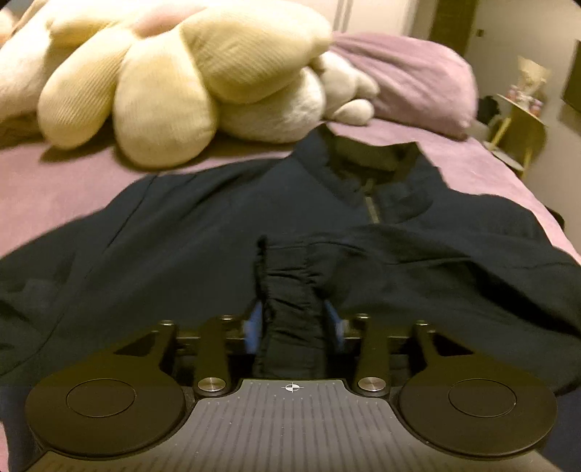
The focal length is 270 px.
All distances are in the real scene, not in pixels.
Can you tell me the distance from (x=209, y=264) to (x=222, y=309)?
32mm

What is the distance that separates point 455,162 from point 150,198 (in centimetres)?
50.4

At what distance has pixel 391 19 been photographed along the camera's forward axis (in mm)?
1310

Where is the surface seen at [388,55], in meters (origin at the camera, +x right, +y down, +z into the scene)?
(0.231, -0.438, 0.509)

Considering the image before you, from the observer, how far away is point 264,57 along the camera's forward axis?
259mm

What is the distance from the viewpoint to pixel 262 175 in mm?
231

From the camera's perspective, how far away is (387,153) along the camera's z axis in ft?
1.069

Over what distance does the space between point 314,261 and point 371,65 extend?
565 millimetres

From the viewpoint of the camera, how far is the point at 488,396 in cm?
4.5

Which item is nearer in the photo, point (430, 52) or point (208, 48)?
point (208, 48)

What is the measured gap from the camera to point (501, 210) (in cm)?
26.4

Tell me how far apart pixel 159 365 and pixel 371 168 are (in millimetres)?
299

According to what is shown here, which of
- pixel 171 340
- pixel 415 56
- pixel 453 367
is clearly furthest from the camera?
pixel 415 56

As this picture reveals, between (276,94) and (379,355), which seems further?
(276,94)

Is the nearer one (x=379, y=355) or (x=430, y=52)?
(x=379, y=355)

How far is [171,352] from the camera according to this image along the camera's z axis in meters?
0.078

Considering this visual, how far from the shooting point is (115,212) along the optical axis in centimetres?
17.5

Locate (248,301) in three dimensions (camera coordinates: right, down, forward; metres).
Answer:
(-0.024, 0.034, 0.149)

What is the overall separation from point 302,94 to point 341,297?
28.6cm

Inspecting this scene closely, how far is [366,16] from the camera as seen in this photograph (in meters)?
1.310

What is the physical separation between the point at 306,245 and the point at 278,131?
22.7 centimetres

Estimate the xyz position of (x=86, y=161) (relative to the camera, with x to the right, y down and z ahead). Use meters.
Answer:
(-0.293, -0.112, 0.298)

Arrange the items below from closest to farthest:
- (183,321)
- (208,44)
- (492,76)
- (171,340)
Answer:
(171,340), (183,321), (208,44), (492,76)
